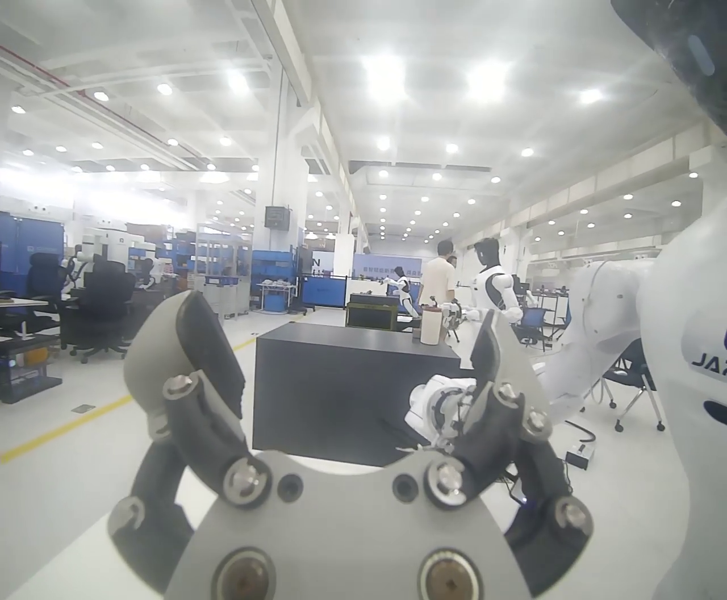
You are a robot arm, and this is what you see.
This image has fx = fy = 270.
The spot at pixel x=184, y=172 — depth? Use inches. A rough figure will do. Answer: Roughly 278 inches.
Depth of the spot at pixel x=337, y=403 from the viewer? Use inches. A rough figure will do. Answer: 39 inches, roughly.
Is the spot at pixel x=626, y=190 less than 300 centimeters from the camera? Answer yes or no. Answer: no
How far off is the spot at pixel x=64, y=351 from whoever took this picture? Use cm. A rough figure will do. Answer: It's roughly 319 centimeters from the lens.
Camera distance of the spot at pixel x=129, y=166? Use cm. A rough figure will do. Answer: Estimated at 654 centimeters.
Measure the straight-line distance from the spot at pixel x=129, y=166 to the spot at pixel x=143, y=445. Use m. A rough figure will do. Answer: It comes to 7.80 meters.
